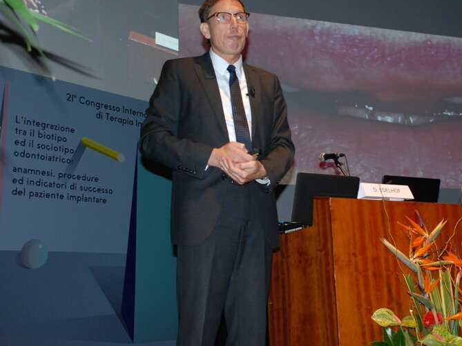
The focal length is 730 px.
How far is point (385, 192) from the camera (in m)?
3.59
